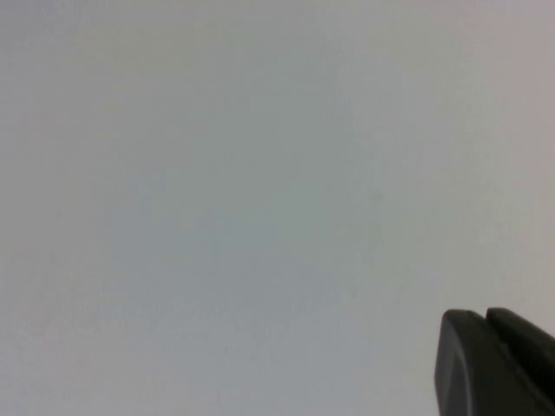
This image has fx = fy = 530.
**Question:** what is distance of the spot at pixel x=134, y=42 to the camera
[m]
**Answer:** ~0.403 meters

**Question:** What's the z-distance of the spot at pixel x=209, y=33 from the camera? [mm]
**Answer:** ~403 millimeters

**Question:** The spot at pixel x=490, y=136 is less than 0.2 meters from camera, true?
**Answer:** no

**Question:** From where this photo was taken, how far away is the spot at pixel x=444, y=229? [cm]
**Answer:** ~40.0 centimeters

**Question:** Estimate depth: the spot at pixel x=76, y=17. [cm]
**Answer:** ~40.3 centimeters

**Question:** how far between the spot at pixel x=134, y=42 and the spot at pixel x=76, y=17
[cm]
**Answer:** ~4.8 centimeters

